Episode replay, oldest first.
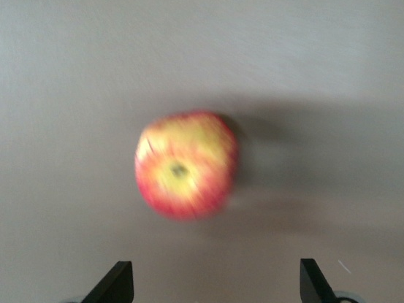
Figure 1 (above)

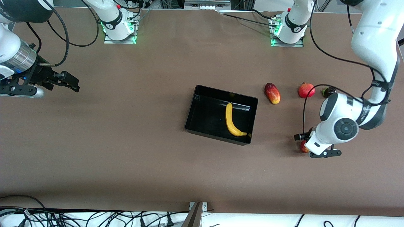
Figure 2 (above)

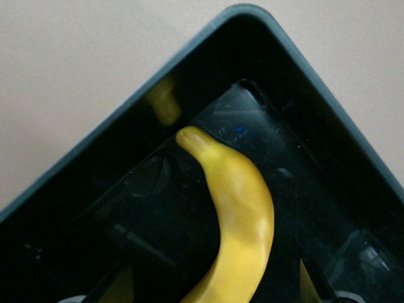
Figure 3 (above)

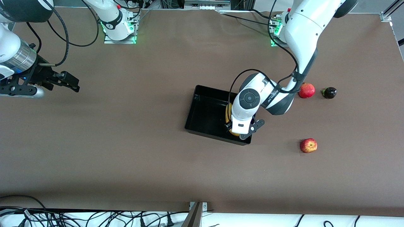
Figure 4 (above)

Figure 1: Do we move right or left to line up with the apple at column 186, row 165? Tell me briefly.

I'd say left.

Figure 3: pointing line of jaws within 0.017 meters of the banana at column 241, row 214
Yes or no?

no

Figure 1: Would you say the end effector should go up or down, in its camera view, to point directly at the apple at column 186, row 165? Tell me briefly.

Up, toward the apple at column 186, row 165.

